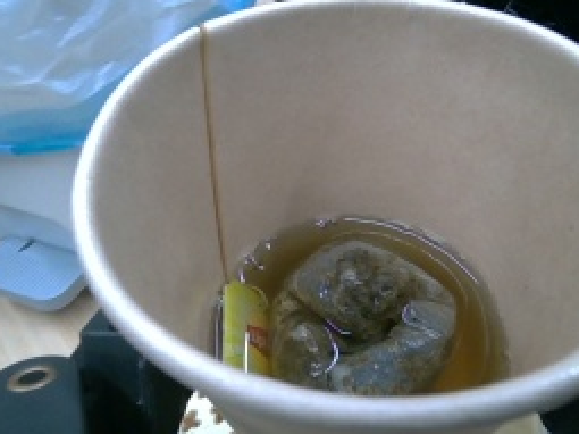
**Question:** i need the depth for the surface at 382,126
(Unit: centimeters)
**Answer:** 10.5cm

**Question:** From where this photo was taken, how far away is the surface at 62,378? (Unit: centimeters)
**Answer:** 6.5cm

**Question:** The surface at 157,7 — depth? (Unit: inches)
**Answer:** 8.0in

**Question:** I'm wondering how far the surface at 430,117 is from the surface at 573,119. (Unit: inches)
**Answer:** 1.1in

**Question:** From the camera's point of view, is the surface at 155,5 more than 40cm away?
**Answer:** no

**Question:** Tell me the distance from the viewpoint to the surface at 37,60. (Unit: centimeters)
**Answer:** 19.5cm

